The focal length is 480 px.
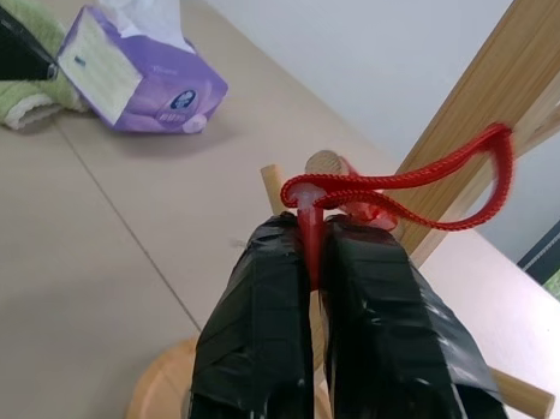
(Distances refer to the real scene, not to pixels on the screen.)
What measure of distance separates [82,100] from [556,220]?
73.9cm

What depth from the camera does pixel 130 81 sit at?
1.164ft

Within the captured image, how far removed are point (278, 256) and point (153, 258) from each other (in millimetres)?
275

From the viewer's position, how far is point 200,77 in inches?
15.86

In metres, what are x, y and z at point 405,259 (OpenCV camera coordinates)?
(0.019, 0.008, 0.073)

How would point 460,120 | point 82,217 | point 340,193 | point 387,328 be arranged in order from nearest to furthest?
point 387,328 → point 340,193 → point 460,120 → point 82,217

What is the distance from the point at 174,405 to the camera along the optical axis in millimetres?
251

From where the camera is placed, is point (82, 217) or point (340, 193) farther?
point (82, 217)

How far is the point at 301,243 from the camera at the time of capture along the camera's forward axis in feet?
0.276

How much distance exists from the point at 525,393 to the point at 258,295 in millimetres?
110

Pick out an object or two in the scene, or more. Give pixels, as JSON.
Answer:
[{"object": "short peg", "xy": [328, 162]}, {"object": "red keychain", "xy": [410, 191]}]

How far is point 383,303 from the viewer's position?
0.065m

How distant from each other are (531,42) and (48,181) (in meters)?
0.324

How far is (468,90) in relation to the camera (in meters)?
0.137

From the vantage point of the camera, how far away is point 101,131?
1.357 ft

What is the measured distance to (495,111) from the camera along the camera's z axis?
0.454ft

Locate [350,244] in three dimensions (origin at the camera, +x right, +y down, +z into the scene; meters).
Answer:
(0.011, 0.006, 0.076)
